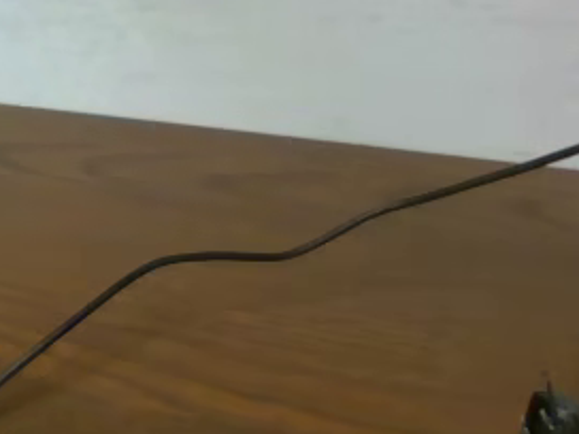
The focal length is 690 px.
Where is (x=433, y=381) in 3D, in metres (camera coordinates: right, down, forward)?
(0.069, 0.082, 0.366)

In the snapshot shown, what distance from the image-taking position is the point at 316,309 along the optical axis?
0.407 meters

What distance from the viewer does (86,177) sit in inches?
20.44

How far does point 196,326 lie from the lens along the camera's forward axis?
1.248ft

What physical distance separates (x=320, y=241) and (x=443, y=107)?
0.201 m

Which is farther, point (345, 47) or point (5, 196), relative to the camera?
point (345, 47)

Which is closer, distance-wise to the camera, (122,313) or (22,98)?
(122,313)

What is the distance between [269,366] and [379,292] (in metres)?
0.099

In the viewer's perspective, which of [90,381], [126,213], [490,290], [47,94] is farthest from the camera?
[47,94]

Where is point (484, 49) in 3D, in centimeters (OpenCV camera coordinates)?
(14.7, -13.0, 57.8)

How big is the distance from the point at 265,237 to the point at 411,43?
0.218 m

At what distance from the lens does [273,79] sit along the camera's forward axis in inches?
23.82

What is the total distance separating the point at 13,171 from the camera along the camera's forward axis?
1.701ft

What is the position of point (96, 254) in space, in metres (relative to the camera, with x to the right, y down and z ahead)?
(-0.124, 0.024, 0.430)

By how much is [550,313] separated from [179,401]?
224mm

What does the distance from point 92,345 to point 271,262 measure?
0.134m

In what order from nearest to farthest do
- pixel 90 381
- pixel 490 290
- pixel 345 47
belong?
pixel 90 381 < pixel 490 290 < pixel 345 47

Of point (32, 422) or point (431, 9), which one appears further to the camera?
point (431, 9)

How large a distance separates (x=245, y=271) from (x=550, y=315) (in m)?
0.174

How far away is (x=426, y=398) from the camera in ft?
1.163

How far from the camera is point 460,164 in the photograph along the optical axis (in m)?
0.598

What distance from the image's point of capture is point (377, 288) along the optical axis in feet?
1.417

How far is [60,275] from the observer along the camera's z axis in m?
0.407
